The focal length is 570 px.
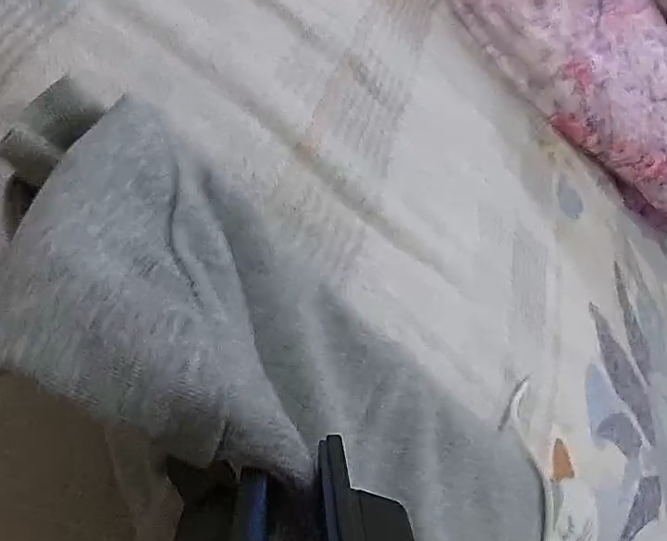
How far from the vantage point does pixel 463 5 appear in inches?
22.27

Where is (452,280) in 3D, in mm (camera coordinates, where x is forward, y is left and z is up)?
(426, -91, -7)

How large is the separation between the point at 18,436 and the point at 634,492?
0.666 meters

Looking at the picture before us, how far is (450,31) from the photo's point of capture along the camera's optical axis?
1.773 ft

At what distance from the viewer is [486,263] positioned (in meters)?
0.467

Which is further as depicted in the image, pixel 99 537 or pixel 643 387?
pixel 643 387

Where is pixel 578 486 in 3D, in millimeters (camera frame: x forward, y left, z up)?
(499, -246, -210)

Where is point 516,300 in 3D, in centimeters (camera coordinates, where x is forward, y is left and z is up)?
(48.6, -16.2, -2.5)

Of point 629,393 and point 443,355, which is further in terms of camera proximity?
point 629,393

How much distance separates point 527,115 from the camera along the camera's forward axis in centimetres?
60.8

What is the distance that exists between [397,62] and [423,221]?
14.6cm

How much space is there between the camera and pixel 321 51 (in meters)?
0.396

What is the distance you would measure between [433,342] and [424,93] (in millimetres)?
219

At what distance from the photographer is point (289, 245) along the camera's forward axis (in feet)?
1.076

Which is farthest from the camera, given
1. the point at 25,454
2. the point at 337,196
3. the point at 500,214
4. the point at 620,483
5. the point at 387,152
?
the point at 620,483

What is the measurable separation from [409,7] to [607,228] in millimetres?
399

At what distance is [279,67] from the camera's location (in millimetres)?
362

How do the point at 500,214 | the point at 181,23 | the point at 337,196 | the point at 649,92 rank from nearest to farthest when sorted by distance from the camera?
the point at 181,23 → the point at 337,196 → the point at 500,214 → the point at 649,92

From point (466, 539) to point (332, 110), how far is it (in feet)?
0.965

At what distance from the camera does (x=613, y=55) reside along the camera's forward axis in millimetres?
630

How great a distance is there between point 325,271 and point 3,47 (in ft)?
0.732

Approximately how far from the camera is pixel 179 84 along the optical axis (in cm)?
30.6

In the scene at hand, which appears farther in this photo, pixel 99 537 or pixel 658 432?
pixel 658 432
